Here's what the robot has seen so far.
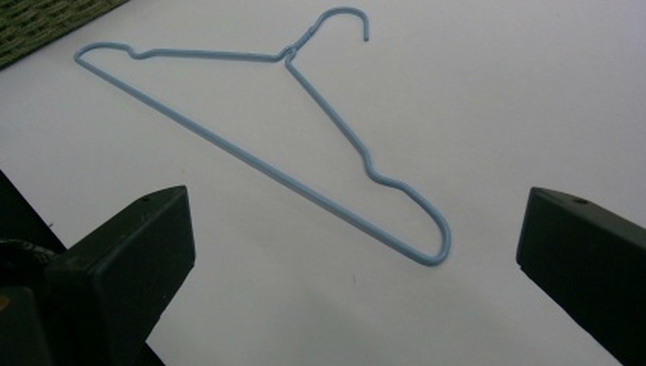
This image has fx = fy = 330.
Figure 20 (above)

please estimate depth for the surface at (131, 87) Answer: 30.4 cm
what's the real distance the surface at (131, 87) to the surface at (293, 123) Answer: 16.3 cm
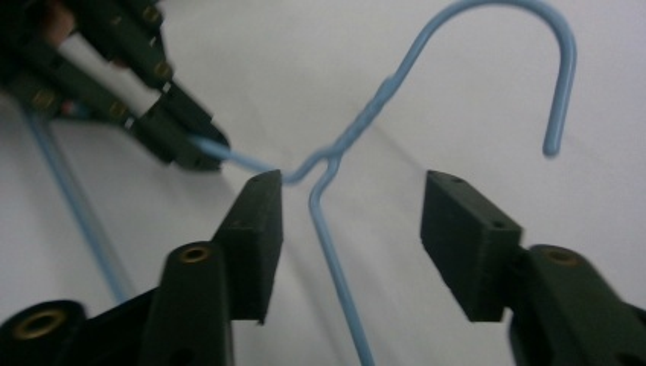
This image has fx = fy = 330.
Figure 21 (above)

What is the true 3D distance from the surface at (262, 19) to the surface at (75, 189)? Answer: 16.9 cm
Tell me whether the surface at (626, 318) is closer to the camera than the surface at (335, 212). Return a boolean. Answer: True
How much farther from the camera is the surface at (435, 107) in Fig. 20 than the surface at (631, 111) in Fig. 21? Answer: 6.6 cm
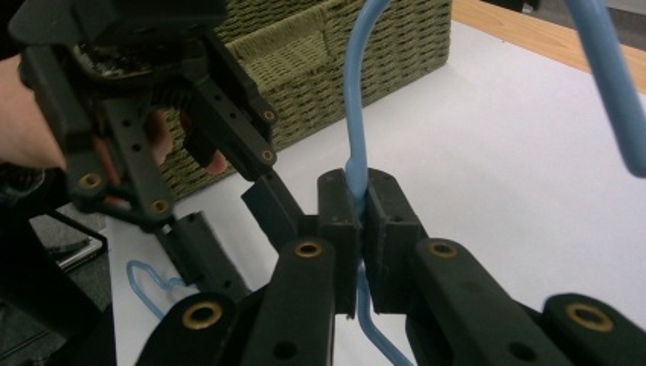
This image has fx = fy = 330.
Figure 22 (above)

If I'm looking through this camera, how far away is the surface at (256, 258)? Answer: 27.6 cm
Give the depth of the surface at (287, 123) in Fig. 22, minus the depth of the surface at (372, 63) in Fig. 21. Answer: 11.7 cm
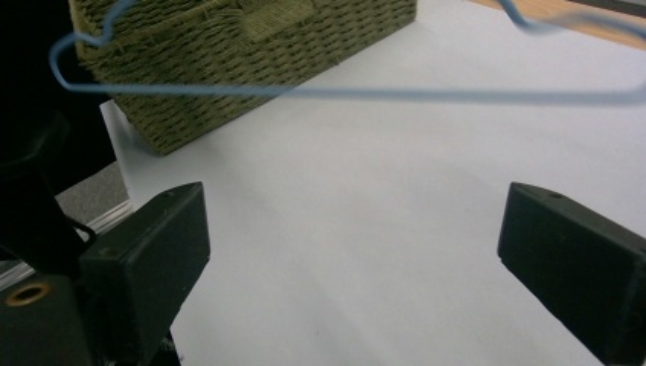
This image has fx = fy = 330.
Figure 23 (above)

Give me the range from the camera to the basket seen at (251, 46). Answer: 35.1 cm
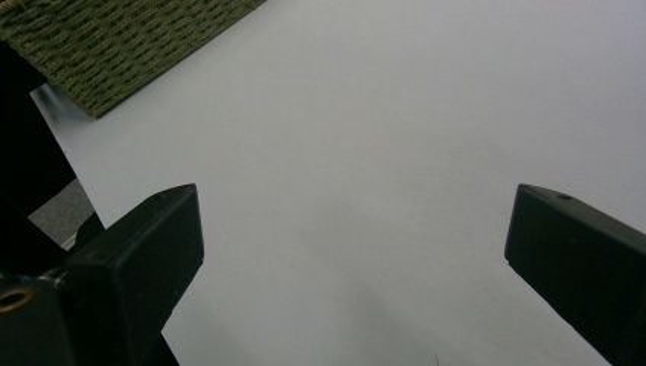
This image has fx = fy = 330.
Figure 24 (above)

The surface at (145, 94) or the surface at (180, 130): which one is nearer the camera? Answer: The surface at (180, 130)
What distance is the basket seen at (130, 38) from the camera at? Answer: 35.9 cm
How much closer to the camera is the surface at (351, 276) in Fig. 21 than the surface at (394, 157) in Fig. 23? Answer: 14.7 cm
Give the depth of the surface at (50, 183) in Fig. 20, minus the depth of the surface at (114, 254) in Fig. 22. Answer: -5.9 cm
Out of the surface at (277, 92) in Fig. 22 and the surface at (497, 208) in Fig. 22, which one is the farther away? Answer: The surface at (277, 92) in Fig. 22
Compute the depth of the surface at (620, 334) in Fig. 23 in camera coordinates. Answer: 6.4 cm
